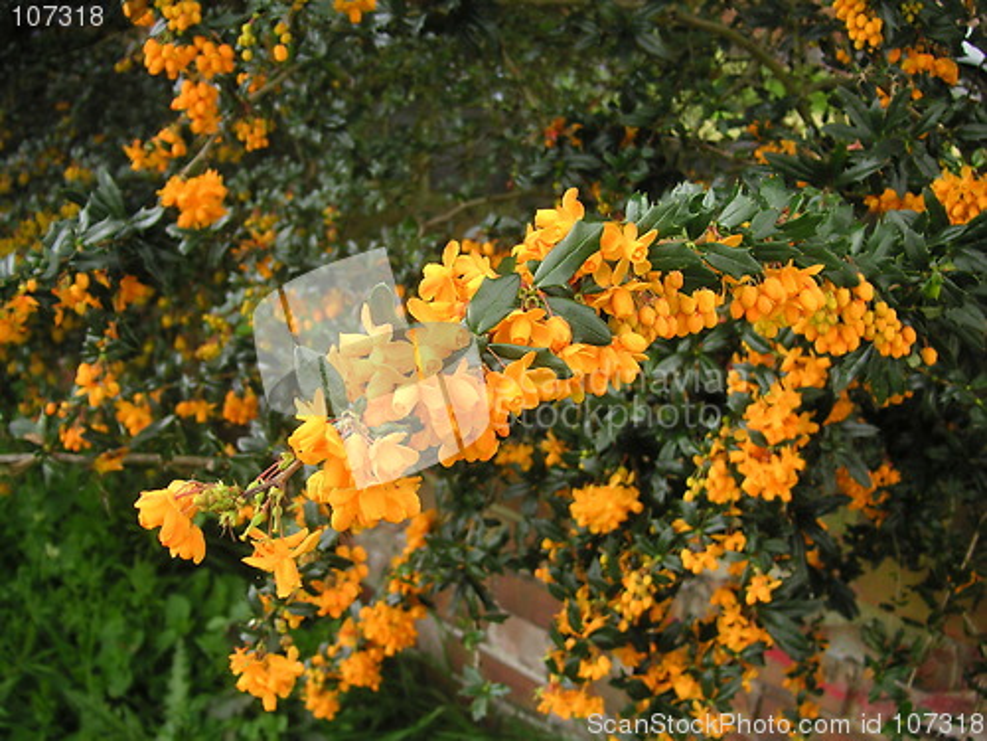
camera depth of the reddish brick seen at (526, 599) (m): 2.36
